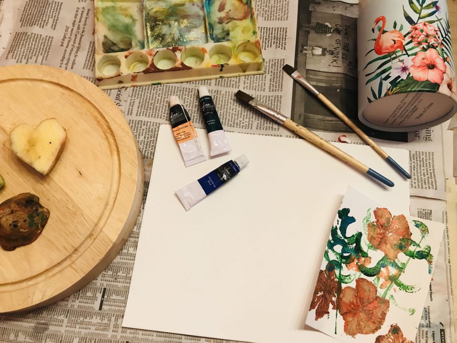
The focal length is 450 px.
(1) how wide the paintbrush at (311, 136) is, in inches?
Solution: The paintbrush at (311, 136): about 0.4 in.
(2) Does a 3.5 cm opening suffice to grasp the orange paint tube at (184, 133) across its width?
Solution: yes
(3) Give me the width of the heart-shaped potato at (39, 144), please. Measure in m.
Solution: Probably around 0.054 m.
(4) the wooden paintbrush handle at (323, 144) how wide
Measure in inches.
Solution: Best guess: 0.4 in.
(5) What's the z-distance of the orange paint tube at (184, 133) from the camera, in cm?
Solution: It's roughly 50.4 cm from the lens.
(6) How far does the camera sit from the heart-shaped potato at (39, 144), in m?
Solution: It's 0.444 m away.
